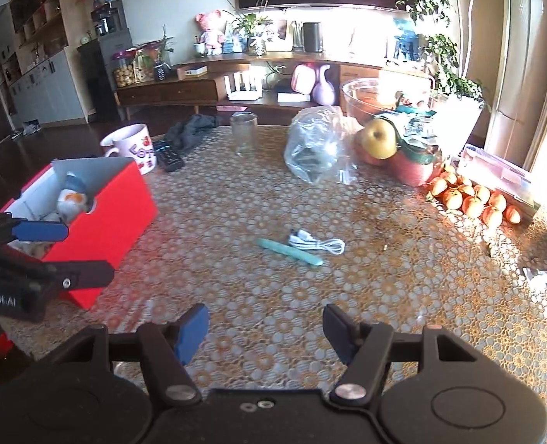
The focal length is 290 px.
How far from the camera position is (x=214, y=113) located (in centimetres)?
213.4

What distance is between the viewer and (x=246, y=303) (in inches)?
12.71

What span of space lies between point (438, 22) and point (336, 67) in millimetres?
694

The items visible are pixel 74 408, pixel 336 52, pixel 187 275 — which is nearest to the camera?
pixel 74 408

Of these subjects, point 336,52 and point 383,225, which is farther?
point 336,52

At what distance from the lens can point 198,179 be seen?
53.5cm

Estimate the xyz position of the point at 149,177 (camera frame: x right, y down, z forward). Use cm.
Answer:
(-25.9, -9.7, 56.3)

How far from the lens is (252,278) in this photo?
350 mm

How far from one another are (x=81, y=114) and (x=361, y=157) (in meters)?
3.33

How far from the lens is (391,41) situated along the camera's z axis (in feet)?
4.67

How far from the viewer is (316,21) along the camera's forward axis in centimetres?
154.2

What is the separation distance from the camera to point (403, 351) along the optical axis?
0.08 metres

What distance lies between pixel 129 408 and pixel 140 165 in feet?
1.95

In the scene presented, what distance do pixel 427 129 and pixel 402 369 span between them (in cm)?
40.8

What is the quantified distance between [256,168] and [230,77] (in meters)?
1.64

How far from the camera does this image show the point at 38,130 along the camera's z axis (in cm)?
311.6

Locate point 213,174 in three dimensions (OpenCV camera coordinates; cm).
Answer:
(-11.5, -9.2, 54.0)

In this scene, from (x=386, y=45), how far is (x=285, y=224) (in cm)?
167.8

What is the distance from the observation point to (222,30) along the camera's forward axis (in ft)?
5.93

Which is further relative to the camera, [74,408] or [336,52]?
[336,52]

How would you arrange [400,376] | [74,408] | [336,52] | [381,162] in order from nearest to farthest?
[74,408], [400,376], [381,162], [336,52]

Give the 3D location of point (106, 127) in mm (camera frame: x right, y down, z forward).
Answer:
(-1625, -956, 2390)

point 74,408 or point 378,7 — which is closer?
point 74,408
